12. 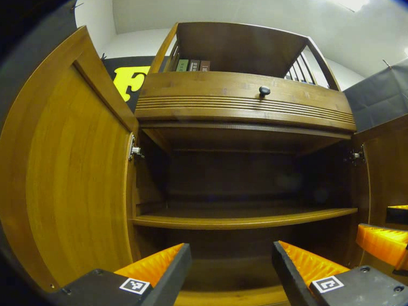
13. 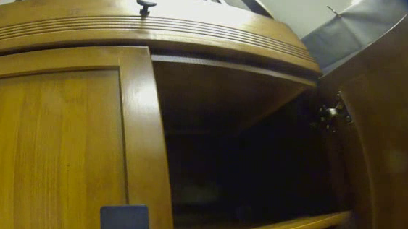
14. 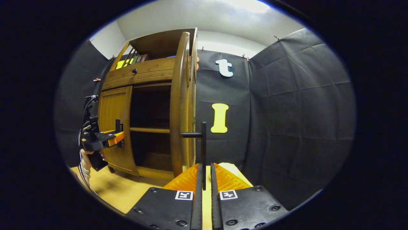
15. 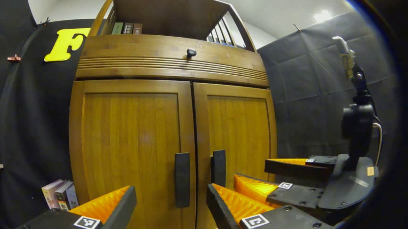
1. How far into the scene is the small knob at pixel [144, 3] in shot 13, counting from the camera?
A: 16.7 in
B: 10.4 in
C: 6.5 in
B: 10.4 in
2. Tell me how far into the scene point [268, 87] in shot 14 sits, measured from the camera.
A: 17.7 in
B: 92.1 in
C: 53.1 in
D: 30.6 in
D: 30.6 in
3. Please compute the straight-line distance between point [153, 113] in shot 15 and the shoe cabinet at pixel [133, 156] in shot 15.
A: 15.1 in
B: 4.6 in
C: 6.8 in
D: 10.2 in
B: 4.6 in
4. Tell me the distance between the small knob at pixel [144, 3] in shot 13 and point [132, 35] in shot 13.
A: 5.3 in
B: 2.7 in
B: 2.7 in
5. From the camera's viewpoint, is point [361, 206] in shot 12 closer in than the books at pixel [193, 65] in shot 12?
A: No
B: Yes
B: Yes
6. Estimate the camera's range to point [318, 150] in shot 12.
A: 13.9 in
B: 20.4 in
B: 20.4 in
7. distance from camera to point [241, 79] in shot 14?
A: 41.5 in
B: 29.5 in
A: 41.5 in
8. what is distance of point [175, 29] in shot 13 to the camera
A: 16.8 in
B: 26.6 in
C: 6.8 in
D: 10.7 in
D: 10.7 in
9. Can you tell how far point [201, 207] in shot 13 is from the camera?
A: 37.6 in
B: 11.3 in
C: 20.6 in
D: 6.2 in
C: 20.6 in
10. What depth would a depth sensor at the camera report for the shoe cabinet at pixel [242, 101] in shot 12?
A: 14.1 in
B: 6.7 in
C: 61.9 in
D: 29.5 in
A: 14.1 in
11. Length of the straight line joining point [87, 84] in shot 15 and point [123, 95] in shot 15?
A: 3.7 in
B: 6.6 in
A: 3.7 in
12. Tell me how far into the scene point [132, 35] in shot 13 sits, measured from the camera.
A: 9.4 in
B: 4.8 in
A: 9.4 in
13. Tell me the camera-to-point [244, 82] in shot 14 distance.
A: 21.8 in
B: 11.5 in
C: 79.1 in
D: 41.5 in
D: 41.5 in
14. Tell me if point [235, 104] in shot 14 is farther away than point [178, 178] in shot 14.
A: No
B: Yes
B: Yes
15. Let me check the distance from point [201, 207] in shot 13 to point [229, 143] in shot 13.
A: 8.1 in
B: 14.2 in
A: 8.1 in
